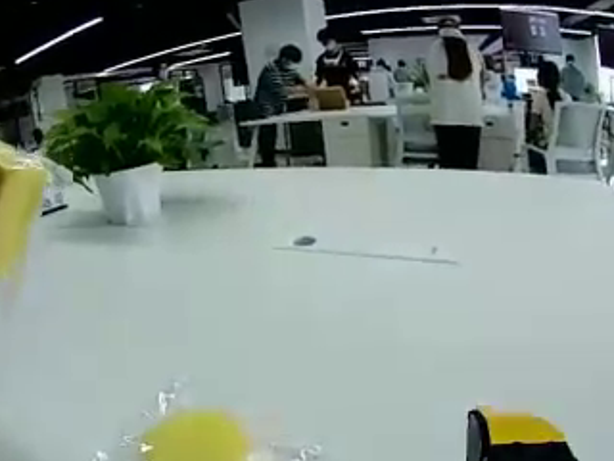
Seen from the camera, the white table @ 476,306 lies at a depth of 441mm.
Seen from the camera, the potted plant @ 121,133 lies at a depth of 755mm.
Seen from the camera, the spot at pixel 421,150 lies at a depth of 3196mm.
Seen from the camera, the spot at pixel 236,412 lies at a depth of 317mm.
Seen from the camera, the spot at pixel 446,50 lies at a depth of 2381mm.
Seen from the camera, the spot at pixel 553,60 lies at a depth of 2599mm.
